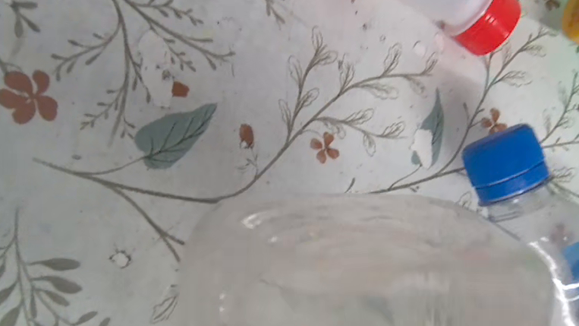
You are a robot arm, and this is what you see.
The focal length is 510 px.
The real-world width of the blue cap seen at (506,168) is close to 2.9 cm.
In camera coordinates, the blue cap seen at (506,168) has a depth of 19.1 cm.
